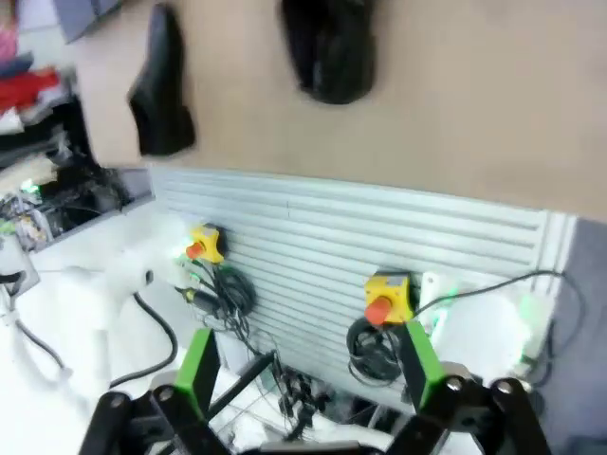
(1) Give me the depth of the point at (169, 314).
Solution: 1.124 m.
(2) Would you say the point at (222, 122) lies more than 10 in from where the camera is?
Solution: Yes.
